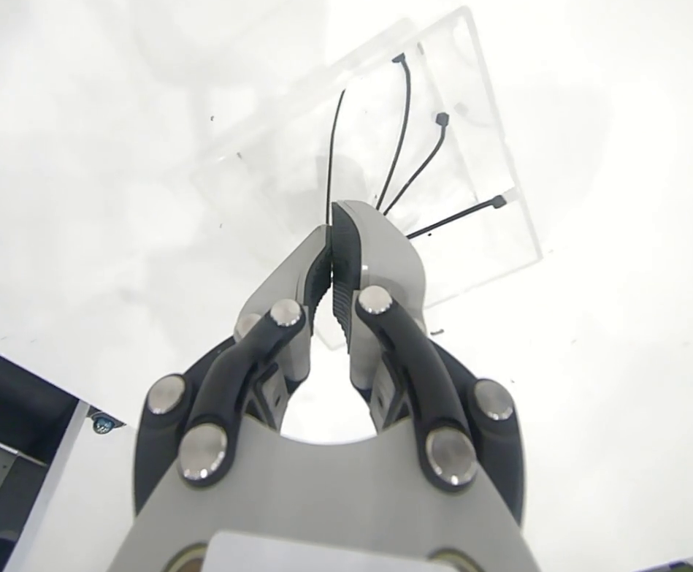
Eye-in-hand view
Compute the depth of the surface at (39,100) in camera coordinates. Answer: Depth: 11.0 cm.
What distance is the surface at (268,439) from the camera at? Answer: It's about 6.7 cm away.
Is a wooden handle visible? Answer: No.
If you measured straight from the white table at (17,80) to the surface at (320,101) with a ruler, what would you get? Answer: Roughly 11.7 cm.
